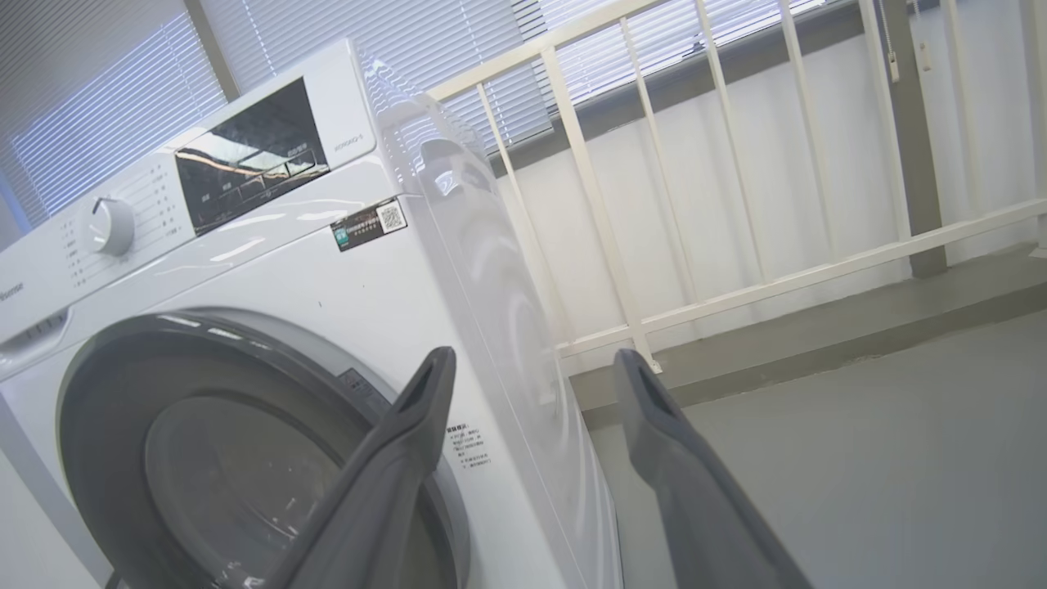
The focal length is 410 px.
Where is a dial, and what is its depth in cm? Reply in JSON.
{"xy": [108, 225], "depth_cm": 37.4}
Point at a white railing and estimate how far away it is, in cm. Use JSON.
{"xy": [818, 274], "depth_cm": 103.8}
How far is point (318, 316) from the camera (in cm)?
35.2
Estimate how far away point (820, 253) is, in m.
1.08
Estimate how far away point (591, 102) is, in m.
1.00
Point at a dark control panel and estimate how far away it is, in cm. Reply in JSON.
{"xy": [246, 176], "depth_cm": 34.8}
